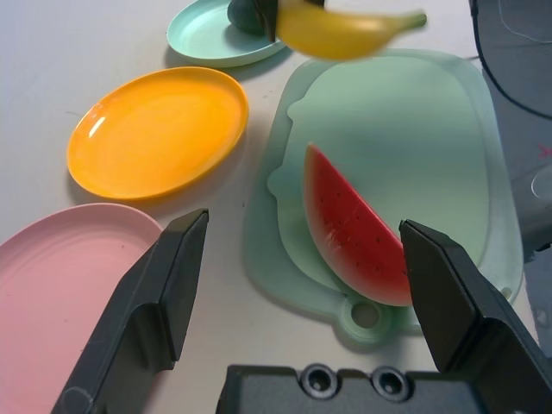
depth from camera for the spot at pixel <207, 107>
=> The spot at pixel <207, 107> sits about 14.3 inches away.
Can you estimate how far the spot at pixel <197, 392> is from the spot at pixel <263, 335>?
=> Looks like 2.0 inches.
Say how far the spot at pixel <207, 107> is from the spot at pixel <203, 372>.
=> Roughly 10.3 inches.
Tell me if the spot at pixel <69, 276> is farther away than the spot at pixel <191, 364>. Return a boolean.
=> True
